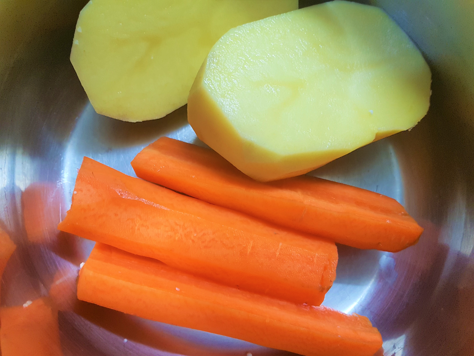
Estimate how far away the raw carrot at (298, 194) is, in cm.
16.9
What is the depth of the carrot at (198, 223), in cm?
15.5
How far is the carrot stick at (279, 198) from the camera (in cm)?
16.9
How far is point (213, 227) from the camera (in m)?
0.14
